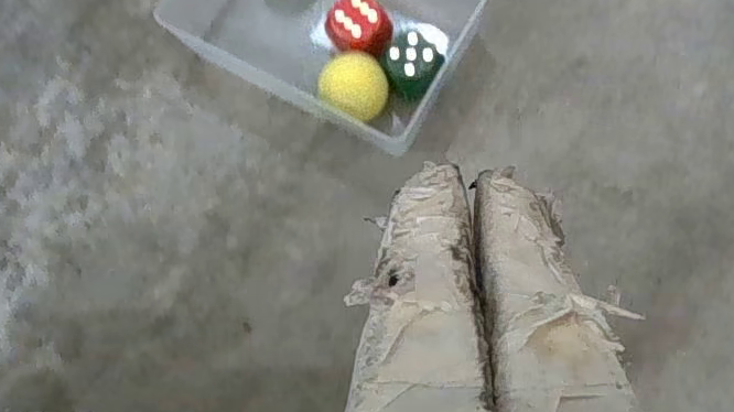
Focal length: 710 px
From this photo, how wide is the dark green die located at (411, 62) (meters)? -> Roughly 0.050 meters.
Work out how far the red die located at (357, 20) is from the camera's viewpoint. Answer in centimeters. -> Its depth is about 65.7 centimeters.
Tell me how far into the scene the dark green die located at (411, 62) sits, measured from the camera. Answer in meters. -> It's about 0.647 meters away.
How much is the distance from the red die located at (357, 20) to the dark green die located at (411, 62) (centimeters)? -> The distance is about 6.6 centimeters.
